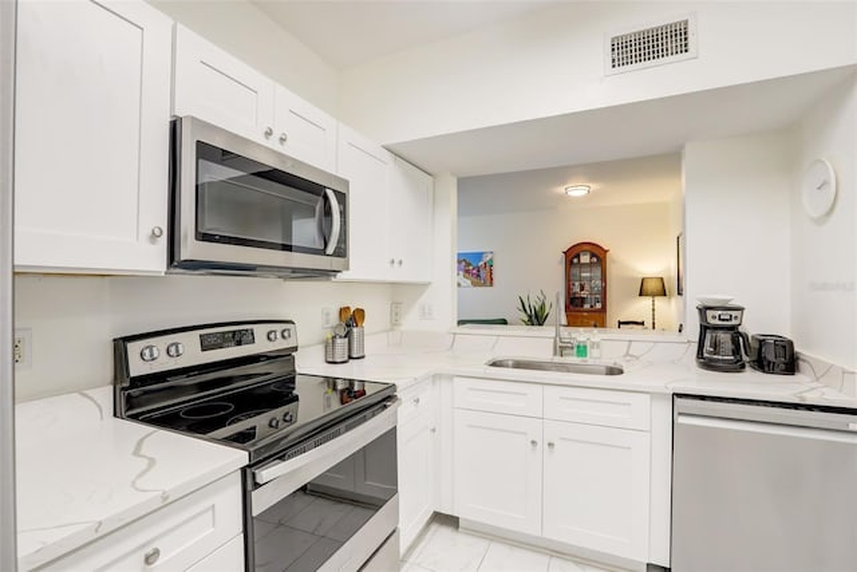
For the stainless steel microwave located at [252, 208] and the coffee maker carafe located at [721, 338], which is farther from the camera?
coffee maker carafe
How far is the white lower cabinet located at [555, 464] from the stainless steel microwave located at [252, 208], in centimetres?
163
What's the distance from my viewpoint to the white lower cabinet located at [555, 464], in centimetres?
222
